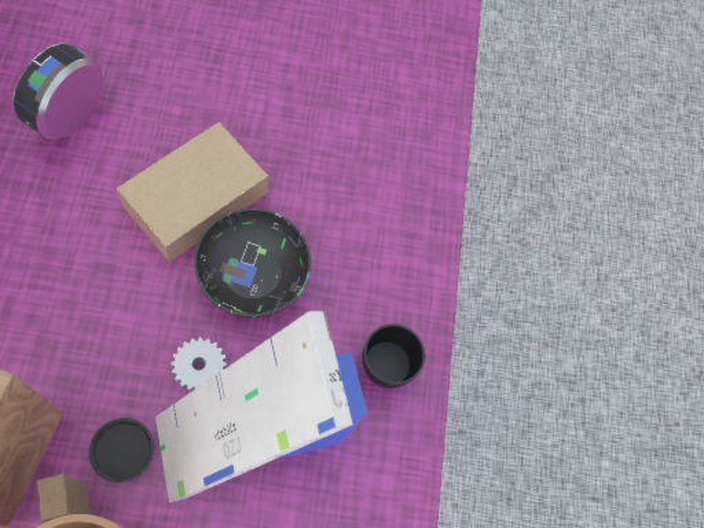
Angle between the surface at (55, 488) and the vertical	90°
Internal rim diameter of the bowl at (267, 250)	99mm
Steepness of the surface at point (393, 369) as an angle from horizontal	0°
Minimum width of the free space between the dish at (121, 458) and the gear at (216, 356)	43mm
